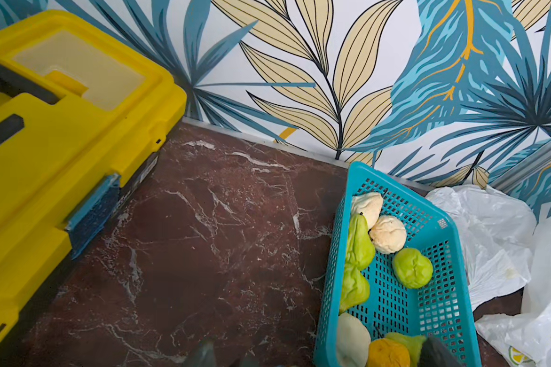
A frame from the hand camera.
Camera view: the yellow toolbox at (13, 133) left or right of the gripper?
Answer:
Pretty sure it's left.
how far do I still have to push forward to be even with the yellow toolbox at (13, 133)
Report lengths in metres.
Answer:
Still 0.181 m.
